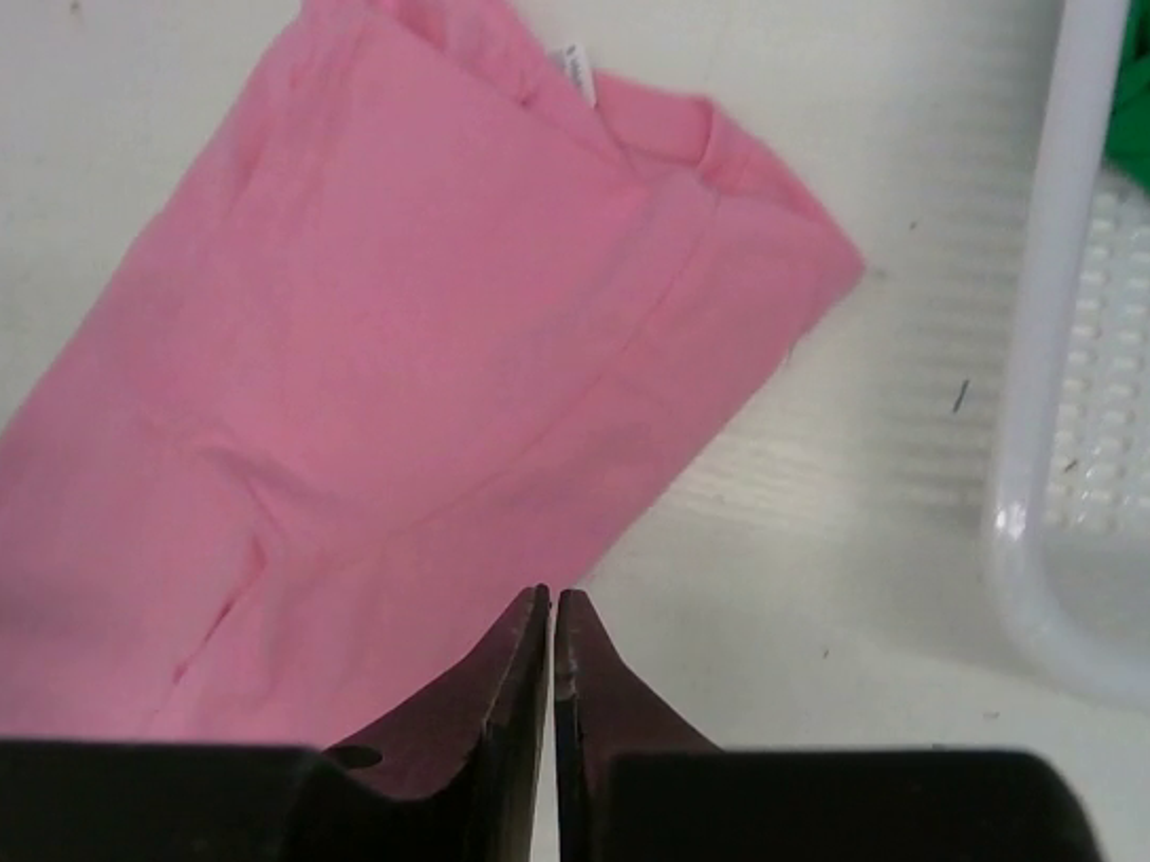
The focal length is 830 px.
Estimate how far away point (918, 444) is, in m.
0.30
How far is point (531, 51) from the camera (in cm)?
32.3
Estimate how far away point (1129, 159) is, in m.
0.27
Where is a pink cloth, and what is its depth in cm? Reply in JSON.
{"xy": [442, 307], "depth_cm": 32.8}
